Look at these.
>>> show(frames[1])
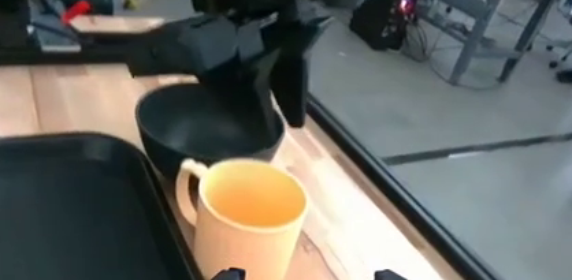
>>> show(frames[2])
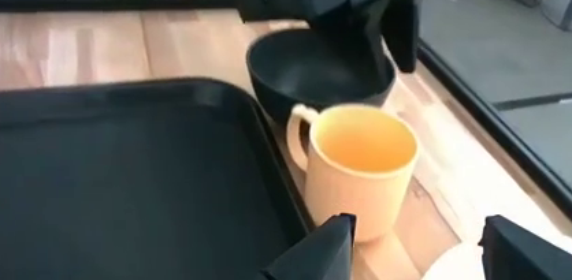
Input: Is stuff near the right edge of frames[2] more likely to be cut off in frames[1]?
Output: No
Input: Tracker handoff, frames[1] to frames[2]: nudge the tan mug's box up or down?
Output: Up
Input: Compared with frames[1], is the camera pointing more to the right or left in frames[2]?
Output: Left
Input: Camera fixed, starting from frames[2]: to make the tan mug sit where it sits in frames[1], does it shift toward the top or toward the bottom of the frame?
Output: Toward the bottom
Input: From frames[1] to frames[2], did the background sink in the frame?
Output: No
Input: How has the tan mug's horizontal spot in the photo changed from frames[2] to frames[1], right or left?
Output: Left
